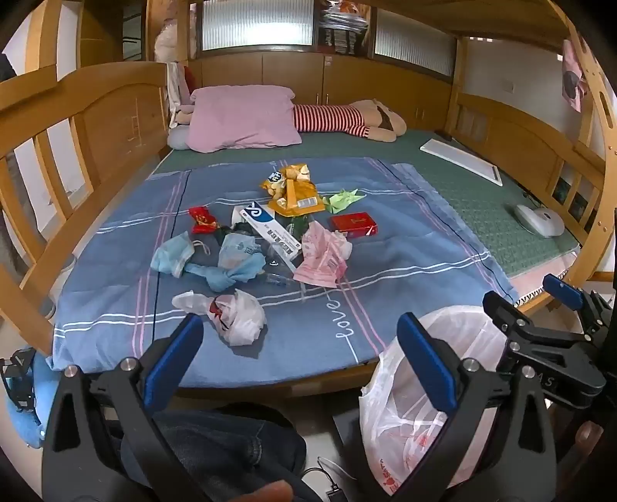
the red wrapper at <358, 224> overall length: 0.098 meters.
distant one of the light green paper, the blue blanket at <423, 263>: The light green paper.
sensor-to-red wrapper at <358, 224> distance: 0.492 meters.
